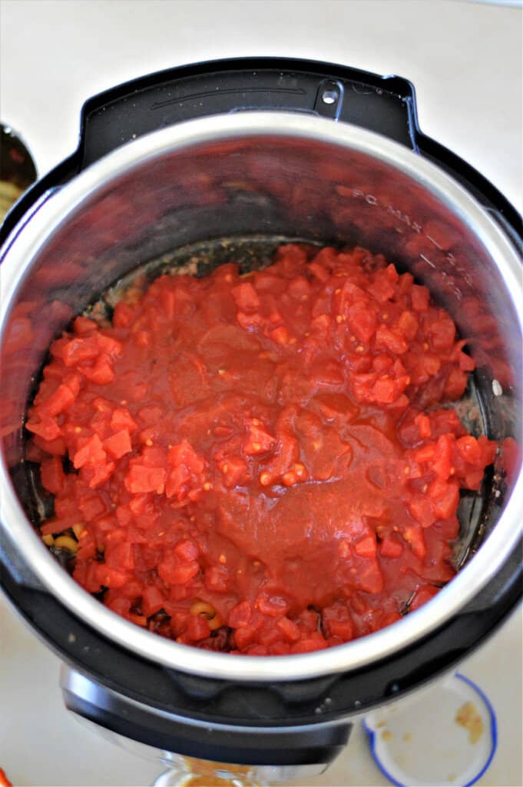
> Can you tell how far the pressure cooker handle is from the camera?
20.0 inches from the camera.
> Looking at this picture, how long is the pressure cooker handle?
About 6.1 inches.
